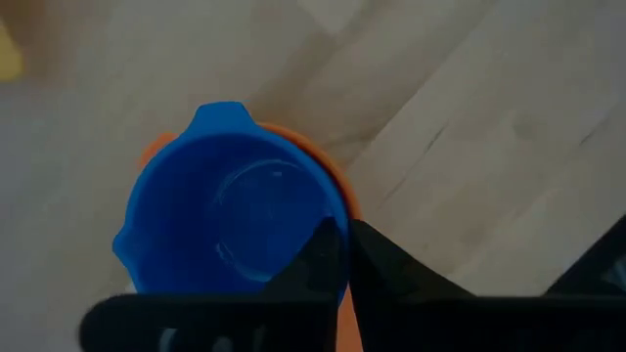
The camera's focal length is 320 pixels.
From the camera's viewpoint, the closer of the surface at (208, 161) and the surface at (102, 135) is the surface at (208, 161).
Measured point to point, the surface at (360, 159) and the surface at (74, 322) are 18.5 cm apart.
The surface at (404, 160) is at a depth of 17.7 cm.
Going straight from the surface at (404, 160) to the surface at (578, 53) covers 11.4 cm.
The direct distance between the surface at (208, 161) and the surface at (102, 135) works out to 8.1 cm.
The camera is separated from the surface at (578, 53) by 17.5 cm.
